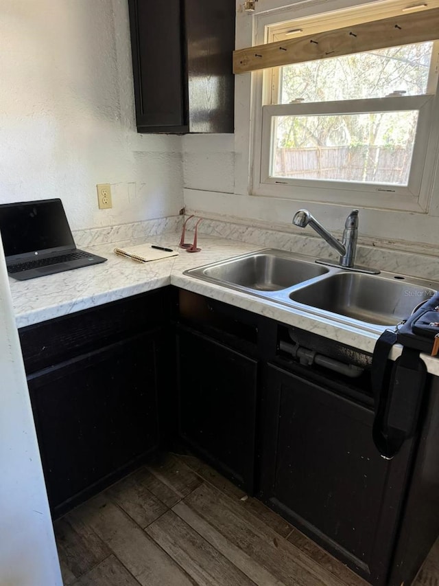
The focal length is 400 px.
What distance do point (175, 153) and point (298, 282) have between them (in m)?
1.03

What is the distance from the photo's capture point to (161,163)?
217cm

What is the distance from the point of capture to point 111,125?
1923 mm

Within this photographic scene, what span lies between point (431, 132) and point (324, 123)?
0.45 metres

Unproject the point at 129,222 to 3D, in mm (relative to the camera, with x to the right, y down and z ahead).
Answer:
(-466, -364, 2104)

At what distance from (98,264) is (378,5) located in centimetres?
143

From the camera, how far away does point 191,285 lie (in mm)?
1506

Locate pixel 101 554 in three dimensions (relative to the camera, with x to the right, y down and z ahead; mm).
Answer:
(-424, 937, 1449)

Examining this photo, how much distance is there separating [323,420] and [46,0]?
1896mm

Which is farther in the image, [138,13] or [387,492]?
[138,13]

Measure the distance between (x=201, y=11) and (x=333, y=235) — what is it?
1.09m

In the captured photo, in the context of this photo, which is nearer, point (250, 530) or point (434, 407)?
point (434, 407)

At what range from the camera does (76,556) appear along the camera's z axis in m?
1.44

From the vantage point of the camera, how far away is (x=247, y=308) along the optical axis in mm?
1352

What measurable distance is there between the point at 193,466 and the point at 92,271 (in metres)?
0.98

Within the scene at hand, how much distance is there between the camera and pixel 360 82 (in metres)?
1.60

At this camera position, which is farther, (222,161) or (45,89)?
(222,161)

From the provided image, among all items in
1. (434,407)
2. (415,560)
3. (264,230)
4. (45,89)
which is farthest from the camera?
(264,230)

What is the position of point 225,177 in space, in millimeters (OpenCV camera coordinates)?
(30, -596, 2090)

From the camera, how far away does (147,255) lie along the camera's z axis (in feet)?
5.80

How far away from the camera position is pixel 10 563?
0.91 meters

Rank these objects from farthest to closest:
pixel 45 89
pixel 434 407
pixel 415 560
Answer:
pixel 45 89
pixel 415 560
pixel 434 407

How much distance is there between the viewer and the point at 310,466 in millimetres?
1356
